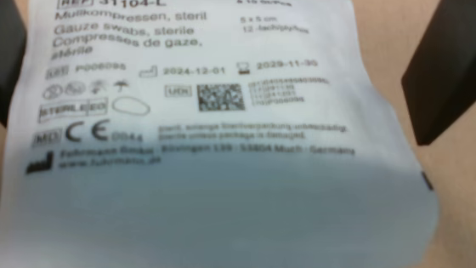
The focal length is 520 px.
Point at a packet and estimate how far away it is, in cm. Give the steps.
Pixel: (197, 128)
Edges: (8, 129), (393, 112)
Apparent size = sqrt((393 - 8)**2 + (129 - 112)**2) = 385 px
Actual size ~ 6.9 cm
Distance = focal length * actual size / apparent size = 520 * 6.9 / 385 = 9.3 cm
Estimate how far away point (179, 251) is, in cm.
7.5
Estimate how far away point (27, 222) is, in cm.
7.7
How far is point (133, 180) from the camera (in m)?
0.081
